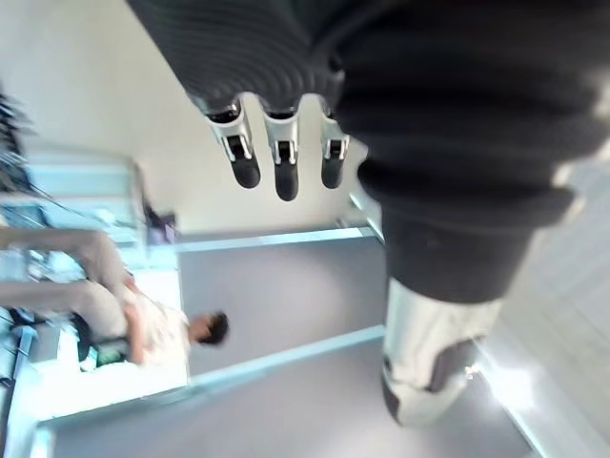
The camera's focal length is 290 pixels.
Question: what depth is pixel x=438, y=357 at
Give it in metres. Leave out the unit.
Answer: 0.103

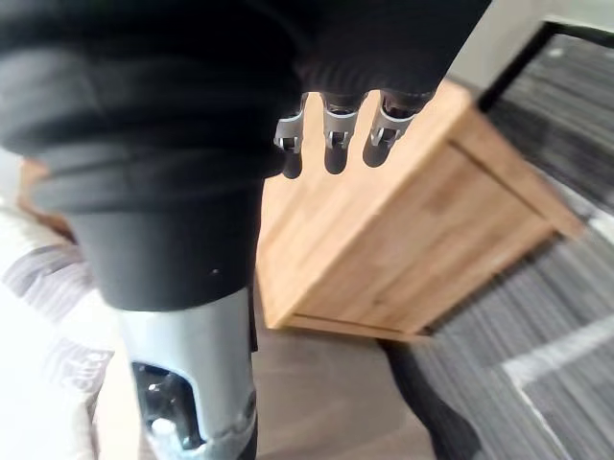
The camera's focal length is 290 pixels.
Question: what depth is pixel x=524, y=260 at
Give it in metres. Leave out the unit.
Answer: 0.586

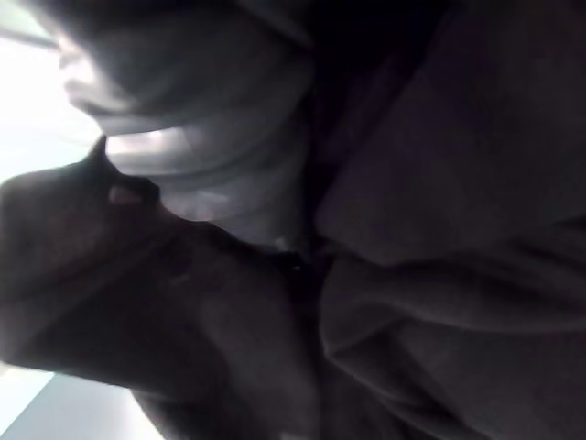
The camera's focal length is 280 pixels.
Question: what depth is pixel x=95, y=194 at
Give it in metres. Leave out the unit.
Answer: 0.067

